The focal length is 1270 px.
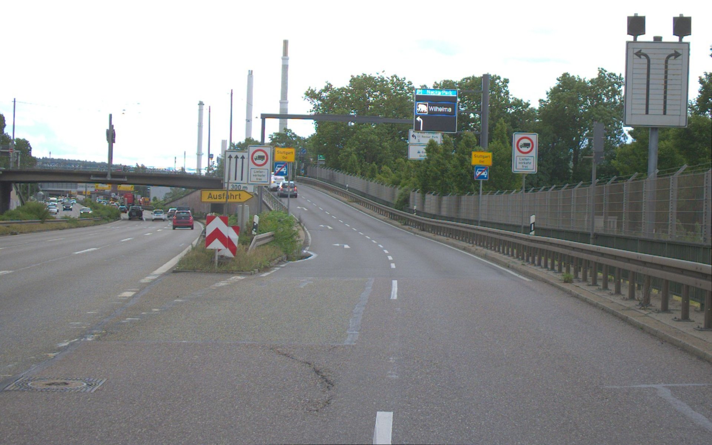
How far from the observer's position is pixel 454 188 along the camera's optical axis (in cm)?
7407

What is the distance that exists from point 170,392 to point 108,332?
507 centimetres

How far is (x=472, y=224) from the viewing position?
63.8 metres

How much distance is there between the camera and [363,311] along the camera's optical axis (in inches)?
747

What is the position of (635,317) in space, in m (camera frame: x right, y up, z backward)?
(3.99, -1.40, -18.01)

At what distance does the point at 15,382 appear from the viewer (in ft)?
34.7

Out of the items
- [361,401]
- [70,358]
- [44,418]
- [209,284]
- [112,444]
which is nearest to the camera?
[112,444]

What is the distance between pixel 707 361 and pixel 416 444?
6.11 meters

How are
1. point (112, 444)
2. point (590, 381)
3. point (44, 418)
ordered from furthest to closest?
point (590, 381) > point (44, 418) > point (112, 444)

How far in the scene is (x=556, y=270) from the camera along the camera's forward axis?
31.7 m

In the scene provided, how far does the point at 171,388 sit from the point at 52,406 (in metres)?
1.22

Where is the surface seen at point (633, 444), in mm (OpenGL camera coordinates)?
(1851, -1489, -8396)

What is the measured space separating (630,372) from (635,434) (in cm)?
368

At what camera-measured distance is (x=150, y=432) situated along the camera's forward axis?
861 cm

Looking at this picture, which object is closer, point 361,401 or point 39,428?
point 39,428

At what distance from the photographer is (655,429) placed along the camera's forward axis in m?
9.02

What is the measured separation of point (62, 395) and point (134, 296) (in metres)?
11.6

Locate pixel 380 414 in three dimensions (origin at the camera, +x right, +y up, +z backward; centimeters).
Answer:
(20, -145, -944)

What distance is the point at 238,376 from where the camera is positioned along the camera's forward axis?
11.4m

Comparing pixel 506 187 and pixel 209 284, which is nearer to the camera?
pixel 209 284

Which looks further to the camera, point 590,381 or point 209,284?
point 209,284

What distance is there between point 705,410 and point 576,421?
1.33m

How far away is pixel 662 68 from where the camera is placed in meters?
25.3
